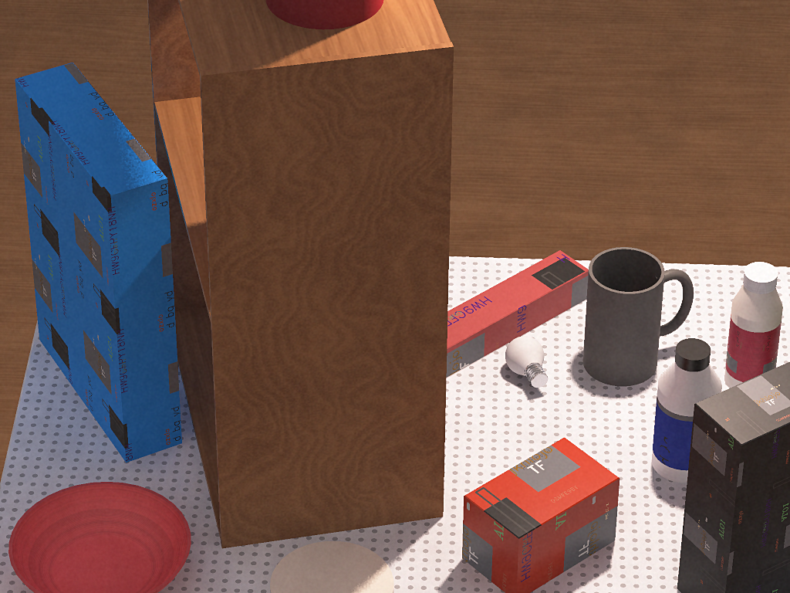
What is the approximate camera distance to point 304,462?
237.3 cm

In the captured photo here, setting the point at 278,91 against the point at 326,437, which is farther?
the point at 326,437

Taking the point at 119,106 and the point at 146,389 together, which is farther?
the point at 119,106

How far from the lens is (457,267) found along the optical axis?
107.18 inches

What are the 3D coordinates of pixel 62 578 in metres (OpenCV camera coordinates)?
(-0.280, 0.238, 2.378)

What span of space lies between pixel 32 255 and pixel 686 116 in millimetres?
1641

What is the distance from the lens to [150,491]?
242.0cm

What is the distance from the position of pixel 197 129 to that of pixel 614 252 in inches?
15.74

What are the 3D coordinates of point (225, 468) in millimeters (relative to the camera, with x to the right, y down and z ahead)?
(-142, 144, 2358)

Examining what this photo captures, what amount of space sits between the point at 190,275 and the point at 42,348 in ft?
0.506

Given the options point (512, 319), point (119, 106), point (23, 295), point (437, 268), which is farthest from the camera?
point (119, 106)

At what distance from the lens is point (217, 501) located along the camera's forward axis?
2.451m

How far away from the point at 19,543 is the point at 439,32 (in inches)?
22.96

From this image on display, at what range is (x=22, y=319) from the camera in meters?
3.644

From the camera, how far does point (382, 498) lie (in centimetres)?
241.7

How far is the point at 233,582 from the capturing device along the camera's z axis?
2.381m

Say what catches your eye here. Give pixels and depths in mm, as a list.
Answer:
- mug [628,314]: 2532 mm
- bottle [754,325]: 2524 mm

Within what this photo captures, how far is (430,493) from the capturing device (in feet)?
7.958
